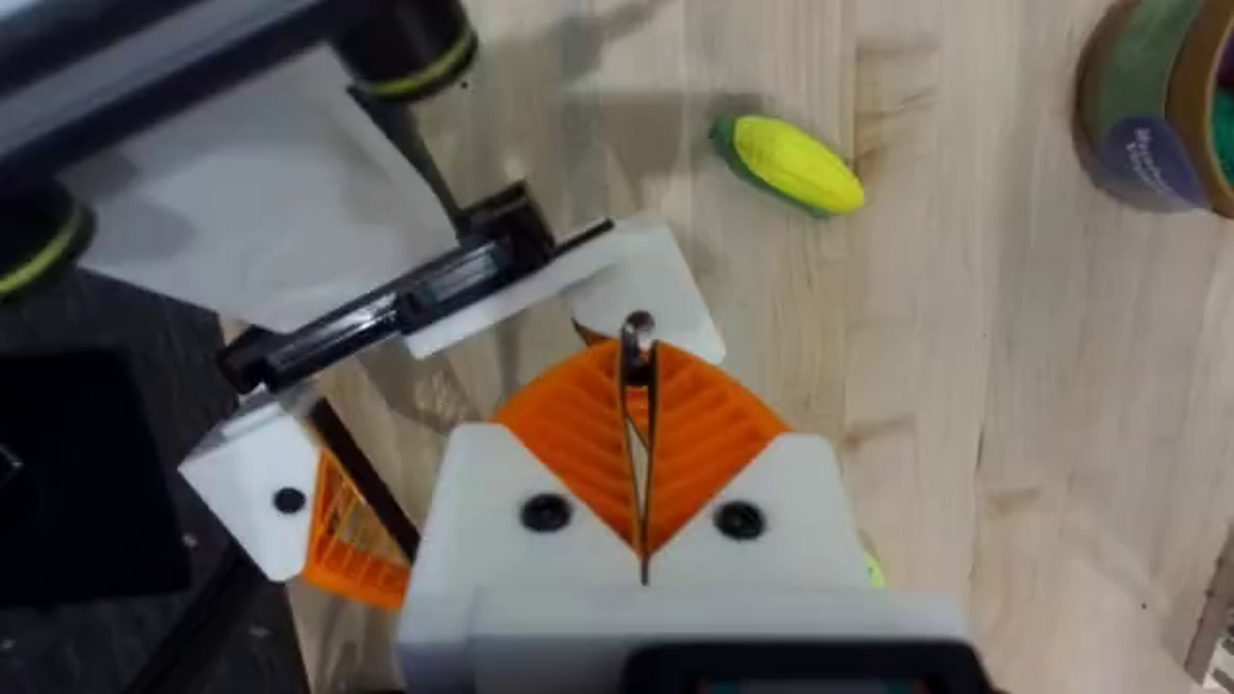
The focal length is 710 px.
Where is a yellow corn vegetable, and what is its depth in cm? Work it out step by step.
Position in the image: (791, 164)
Edges: (714, 123), (863, 200)
Apparent span = √((863 − 714)² + (200 − 123)²) = 168 px
Real span ≈ 9.0 cm
Depth = focal length × real span ÷ apparent span = 710 × 9.0 ÷ 168 = 38.0 cm
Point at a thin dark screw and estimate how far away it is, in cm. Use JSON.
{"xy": [633, 346], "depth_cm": 19.0}
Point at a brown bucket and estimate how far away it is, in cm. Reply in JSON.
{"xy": [1157, 97], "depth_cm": 32.9}
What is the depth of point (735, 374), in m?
0.426
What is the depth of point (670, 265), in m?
0.221
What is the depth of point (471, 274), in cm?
20.2
